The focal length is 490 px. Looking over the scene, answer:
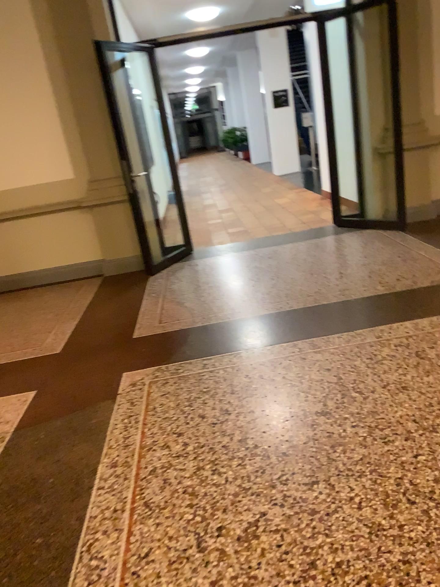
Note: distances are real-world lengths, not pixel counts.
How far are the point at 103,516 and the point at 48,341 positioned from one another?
214 cm

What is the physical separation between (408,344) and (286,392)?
0.78 meters

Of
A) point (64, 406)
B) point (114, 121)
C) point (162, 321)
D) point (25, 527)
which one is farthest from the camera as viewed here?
point (114, 121)

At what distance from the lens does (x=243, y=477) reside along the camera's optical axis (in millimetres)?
1978

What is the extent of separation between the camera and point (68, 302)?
4.72m

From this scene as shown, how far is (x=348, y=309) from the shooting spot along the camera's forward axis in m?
3.35

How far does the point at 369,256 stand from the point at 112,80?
2.98 metres

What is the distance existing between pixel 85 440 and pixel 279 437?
0.98 m

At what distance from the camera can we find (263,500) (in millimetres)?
1834

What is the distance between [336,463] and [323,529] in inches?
13.4

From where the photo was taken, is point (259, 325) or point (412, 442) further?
point (259, 325)

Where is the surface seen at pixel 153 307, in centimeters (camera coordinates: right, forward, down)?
(-55, 411, 17)

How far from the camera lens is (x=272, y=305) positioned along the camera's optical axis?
3678mm

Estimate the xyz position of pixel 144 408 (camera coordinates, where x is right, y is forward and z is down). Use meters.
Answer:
(-0.40, 2.60, 0.65)

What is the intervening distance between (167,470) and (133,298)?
258 centimetres

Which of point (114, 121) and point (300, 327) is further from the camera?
point (114, 121)

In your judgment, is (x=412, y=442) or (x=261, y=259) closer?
(x=412, y=442)

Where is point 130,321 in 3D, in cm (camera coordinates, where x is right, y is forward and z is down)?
(-71, 391, 27)

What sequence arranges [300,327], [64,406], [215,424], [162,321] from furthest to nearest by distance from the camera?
[162,321] → [300,327] → [64,406] → [215,424]

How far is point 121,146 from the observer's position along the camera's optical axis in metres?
4.84

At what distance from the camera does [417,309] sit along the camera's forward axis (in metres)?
3.14

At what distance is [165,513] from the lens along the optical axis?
186cm

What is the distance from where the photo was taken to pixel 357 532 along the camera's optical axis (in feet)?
5.35
